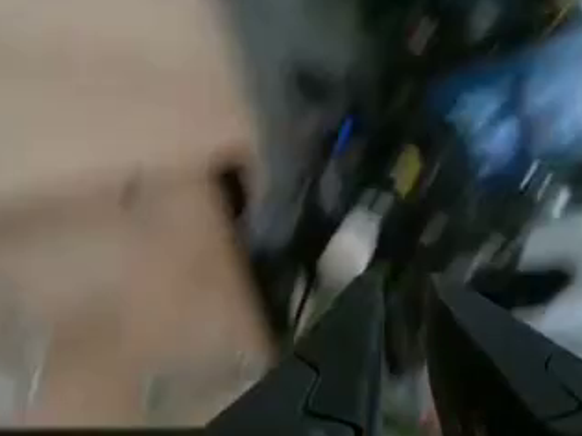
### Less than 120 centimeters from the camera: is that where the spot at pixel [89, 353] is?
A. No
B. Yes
B

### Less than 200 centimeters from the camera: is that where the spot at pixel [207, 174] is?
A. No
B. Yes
B

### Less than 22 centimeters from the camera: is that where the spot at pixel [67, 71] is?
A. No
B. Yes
A

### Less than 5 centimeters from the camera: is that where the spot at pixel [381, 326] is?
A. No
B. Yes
A

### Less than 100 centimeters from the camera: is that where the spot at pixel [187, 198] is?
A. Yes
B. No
A

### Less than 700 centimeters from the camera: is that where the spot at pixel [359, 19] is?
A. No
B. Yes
B

